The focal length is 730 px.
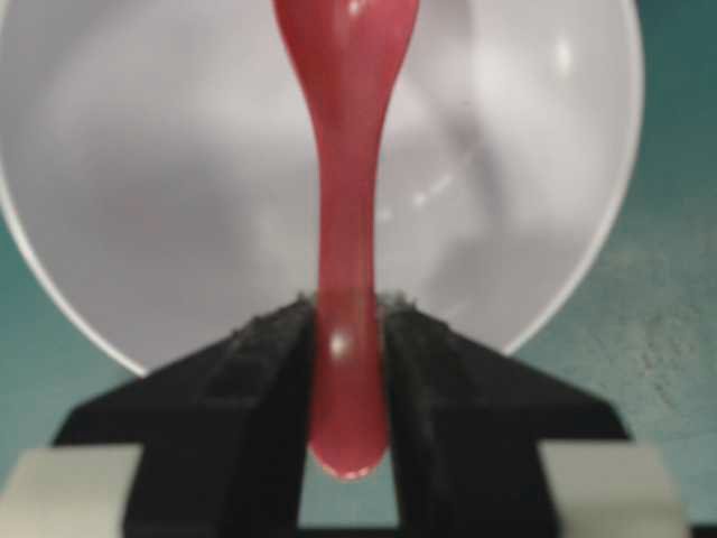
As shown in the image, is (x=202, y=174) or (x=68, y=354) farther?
(x=68, y=354)

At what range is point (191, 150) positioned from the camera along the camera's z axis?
22.4cm

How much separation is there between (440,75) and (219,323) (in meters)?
0.100

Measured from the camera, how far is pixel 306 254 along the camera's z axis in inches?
9.47

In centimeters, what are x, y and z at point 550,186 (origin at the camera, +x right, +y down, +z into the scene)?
(5.2, -2.5, 19.2)

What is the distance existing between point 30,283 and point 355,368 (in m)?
0.173

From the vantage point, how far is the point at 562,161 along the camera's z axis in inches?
7.32

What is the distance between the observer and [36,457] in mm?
76

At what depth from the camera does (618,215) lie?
240mm

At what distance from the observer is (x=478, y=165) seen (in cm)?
21.5

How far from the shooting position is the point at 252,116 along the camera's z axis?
0.744ft

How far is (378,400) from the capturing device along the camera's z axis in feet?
0.496

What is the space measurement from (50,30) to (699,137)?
0.619 feet

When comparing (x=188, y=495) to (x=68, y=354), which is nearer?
(x=188, y=495)

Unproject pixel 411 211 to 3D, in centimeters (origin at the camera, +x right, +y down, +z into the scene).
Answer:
(1.8, -2.2, 23.1)

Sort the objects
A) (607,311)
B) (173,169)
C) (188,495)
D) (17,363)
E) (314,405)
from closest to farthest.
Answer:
(188,495), (314,405), (173,169), (607,311), (17,363)

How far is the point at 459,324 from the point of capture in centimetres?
21.1

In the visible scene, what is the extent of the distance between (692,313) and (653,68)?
0.282 ft

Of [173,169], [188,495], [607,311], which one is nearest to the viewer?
[188,495]

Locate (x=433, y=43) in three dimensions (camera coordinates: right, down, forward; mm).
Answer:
(23, -68, 209)

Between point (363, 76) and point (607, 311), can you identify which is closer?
point (363, 76)

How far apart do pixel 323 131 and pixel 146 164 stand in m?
0.077

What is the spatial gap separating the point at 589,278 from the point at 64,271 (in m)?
0.168
